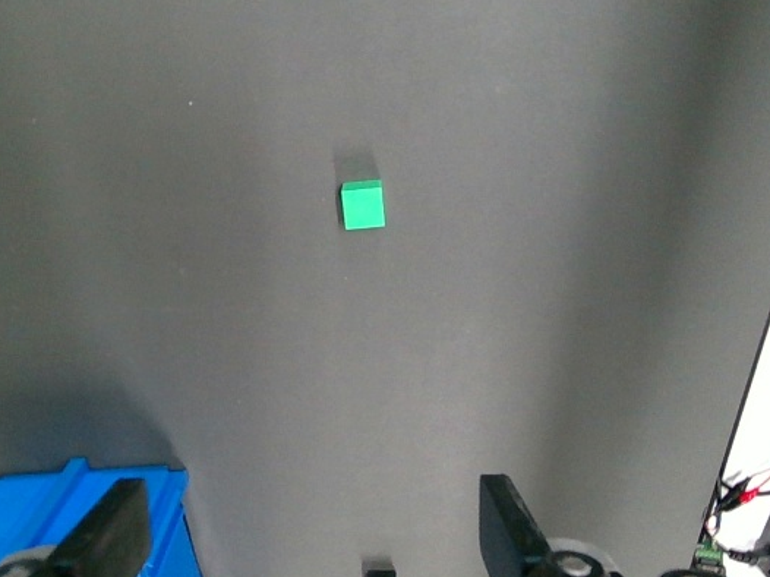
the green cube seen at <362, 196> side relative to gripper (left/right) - right
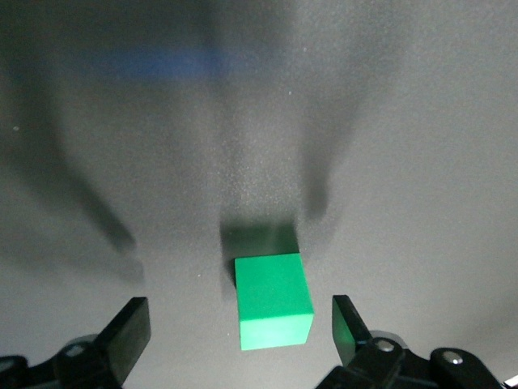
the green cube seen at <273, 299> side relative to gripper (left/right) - right
